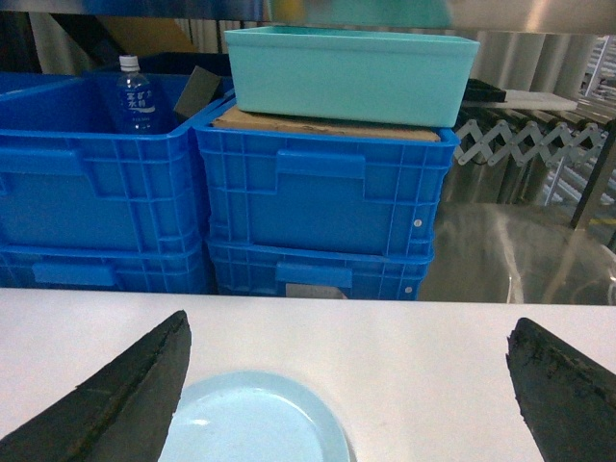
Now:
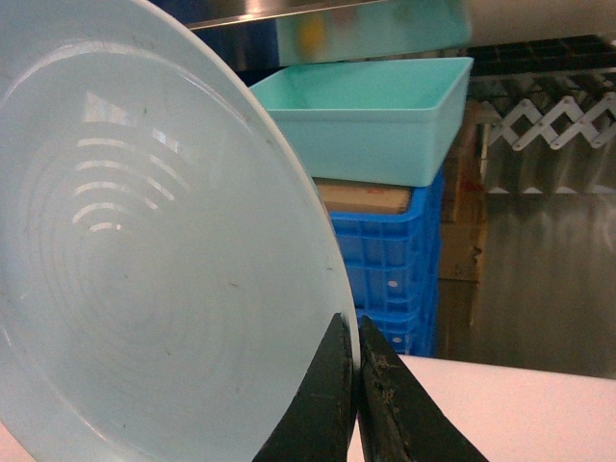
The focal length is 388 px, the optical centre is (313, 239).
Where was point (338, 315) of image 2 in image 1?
on the gripper
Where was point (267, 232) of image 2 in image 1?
out of view
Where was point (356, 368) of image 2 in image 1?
on the gripper
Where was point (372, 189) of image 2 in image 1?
[391, 131]
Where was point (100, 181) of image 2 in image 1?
out of view
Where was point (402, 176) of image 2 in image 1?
[426, 116]
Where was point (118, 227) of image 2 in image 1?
out of view
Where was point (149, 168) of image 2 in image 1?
out of view
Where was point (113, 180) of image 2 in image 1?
out of view
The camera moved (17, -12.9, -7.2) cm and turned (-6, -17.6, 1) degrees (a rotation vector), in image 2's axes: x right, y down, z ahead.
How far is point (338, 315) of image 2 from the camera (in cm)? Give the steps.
Match in image 1: it moves with the camera, so can't triangulate
Depth ≈ 9.0 cm
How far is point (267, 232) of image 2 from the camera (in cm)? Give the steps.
Match in image 1: out of view, so can't triangulate
Depth ≈ 10.1 cm
